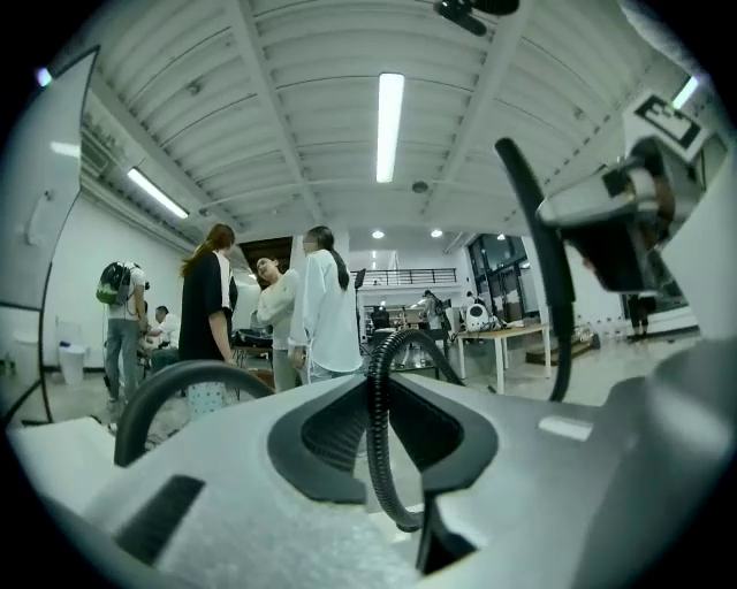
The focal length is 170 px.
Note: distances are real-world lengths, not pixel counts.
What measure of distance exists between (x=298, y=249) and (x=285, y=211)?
2.308 feet

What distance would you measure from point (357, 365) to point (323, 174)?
2.33 meters

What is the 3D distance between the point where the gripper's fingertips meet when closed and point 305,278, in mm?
865

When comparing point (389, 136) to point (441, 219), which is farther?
point (441, 219)

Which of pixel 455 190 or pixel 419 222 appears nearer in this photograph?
pixel 455 190

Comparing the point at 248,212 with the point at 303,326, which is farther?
the point at 248,212

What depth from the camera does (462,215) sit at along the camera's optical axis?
2.91 m

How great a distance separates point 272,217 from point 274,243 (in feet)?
2.18

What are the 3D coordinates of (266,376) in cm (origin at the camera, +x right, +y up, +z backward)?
(-156.2, -124.5, -214.4)

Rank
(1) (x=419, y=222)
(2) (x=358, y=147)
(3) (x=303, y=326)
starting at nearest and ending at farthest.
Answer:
(3) (x=303, y=326), (2) (x=358, y=147), (1) (x=419, y=222)

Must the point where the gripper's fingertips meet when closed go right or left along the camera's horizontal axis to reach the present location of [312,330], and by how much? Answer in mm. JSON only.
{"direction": "left", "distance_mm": 321}

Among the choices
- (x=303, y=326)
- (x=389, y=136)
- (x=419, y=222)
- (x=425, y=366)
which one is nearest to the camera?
(x=303, y=326)

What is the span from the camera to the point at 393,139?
1.32 meters

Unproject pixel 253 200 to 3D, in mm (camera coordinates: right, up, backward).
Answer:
(-1896, 1434, -2242)

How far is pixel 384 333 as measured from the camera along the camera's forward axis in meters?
2.12

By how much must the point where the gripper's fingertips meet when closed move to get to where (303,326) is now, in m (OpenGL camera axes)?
(-0.360, -0.121, -0.712)

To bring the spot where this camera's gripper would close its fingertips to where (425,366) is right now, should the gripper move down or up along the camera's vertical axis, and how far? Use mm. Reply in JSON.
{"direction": "down", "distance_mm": 948}

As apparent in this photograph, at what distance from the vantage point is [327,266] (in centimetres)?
94.0

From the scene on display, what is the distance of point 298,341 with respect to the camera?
82.7 centimetres

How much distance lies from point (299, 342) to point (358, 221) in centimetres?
249.7

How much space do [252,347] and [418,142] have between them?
2761mm

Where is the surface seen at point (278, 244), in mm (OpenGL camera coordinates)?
(-2009, 984, -3307)

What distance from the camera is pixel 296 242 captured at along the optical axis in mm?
2952

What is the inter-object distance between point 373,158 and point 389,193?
68.9 cm

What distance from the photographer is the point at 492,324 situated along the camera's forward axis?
1.99 metres

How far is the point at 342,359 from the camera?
908mm

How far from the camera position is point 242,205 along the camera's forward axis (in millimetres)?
2281
